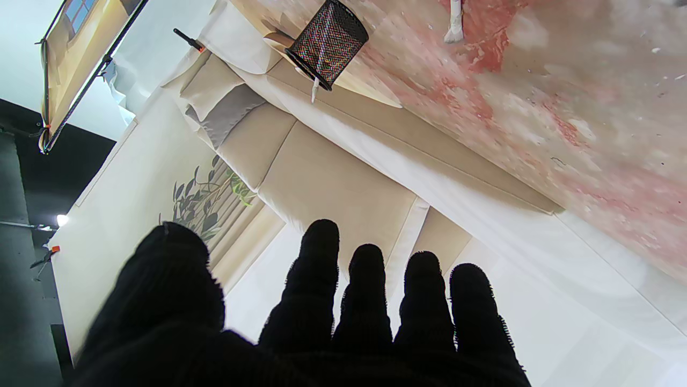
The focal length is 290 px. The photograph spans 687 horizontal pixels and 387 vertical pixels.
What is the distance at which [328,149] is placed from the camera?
686mm

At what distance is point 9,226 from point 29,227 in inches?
4.66

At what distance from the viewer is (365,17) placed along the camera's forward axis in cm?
37.6

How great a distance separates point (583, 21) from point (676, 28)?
0.148 feet

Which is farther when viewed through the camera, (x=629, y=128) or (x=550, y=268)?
(x=550, y=268)

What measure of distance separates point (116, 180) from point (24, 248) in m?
2.347

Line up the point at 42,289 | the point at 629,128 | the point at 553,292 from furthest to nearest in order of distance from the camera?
the point at 42,289, the point at 553,292, the point at 629,128

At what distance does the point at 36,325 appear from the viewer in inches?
79.83

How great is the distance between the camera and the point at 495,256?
0.494 metres

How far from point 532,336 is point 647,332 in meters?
0.144

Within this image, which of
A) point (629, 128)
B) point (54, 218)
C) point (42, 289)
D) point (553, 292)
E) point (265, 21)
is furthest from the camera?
point (54, 218)

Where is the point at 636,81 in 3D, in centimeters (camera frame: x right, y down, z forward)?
(18.1, -7.3, 18.0)

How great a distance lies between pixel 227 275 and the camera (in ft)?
2.270

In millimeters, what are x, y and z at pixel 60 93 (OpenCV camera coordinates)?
(-1729, -631, 1739)

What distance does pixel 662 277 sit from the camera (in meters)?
0.404

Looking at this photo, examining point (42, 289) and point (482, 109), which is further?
point (42, 289)

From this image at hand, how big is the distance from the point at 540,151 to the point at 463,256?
22.2cm

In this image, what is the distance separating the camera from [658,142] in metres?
0.209

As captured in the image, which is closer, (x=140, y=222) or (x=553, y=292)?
(x=553, y=292)

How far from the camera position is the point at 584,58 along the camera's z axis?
193 mm

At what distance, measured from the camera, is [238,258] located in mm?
694

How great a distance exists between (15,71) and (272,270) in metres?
3.829

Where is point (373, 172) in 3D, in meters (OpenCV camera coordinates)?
(0.057, -0.054, 0.627)
